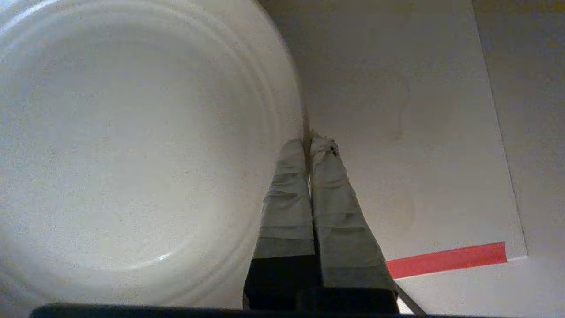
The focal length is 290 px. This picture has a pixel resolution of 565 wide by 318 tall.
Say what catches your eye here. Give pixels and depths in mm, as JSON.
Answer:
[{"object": "dish", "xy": [132, 145], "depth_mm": 156}]

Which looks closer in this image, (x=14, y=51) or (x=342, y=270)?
(x=342, y=270)

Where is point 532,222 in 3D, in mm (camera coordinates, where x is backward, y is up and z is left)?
(-141, -31, -125)

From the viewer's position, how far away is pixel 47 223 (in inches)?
6.02

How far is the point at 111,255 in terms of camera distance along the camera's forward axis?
157mm

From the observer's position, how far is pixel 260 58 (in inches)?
5.61

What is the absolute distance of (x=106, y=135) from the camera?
15.5 centimetres

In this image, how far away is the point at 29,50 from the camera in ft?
0.488

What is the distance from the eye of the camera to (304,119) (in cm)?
13.7

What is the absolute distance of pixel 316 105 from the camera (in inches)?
6.21

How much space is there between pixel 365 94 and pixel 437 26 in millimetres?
55

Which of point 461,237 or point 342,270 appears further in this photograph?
point 461,237

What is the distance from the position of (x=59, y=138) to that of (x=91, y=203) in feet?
0.130

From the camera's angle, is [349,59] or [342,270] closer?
[342,270]

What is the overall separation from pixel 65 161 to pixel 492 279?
24.1cm

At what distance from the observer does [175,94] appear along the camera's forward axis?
15.4cm

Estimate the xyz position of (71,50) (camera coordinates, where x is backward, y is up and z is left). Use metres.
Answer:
(-0.152, 0.059, 0.114)

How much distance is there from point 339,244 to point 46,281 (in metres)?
0.164
